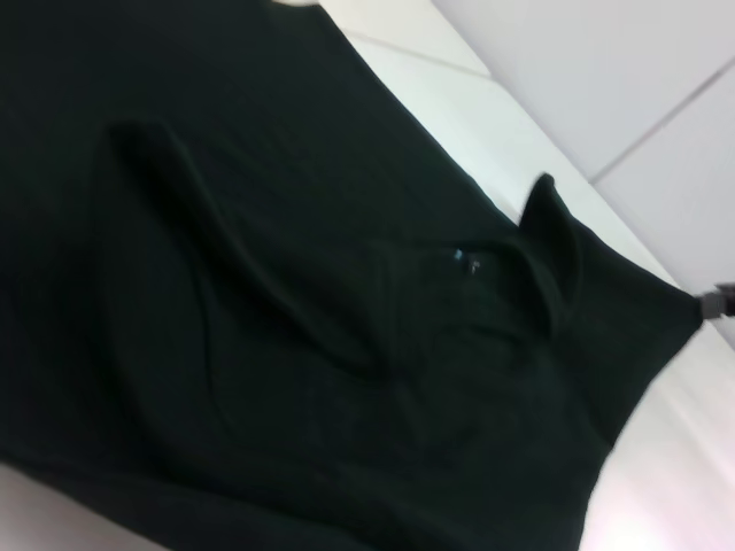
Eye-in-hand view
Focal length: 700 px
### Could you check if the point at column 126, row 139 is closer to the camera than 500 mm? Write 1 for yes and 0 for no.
1

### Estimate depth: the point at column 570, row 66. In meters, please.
Estimated at 0.969 m.

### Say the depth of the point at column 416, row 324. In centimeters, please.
Around 40.0 cm.

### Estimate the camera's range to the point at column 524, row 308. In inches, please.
About 19.8 in from the camera.

